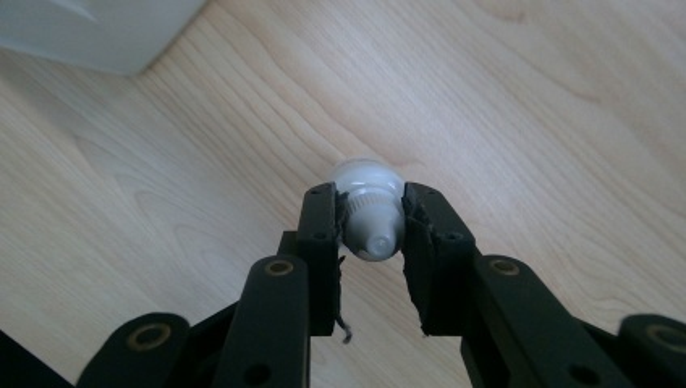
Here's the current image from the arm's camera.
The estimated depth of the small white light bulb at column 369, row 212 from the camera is 9.9cm.
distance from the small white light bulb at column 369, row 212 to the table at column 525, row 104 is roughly 14.7cm
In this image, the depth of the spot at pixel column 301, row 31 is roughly 19.0cm.
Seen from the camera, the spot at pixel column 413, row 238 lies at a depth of 9.3cm.
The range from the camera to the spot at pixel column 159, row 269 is 21.0cm.
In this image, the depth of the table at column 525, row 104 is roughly 19.7cm.
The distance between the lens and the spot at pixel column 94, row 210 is 20.4cm.
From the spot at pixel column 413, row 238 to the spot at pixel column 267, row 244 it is 13.2cm.
